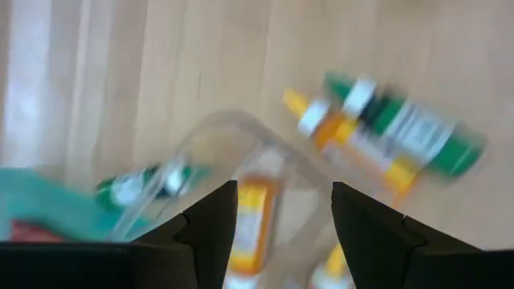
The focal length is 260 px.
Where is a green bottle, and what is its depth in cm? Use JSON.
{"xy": [445, 148], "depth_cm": 17.6}
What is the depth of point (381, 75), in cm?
21.7
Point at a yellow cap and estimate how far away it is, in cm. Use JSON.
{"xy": [295, 99], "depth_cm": 21.6}
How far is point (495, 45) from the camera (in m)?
0.195
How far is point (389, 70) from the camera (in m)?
0.216
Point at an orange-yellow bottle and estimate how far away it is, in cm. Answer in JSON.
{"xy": [336, 133], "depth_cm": 19.6}
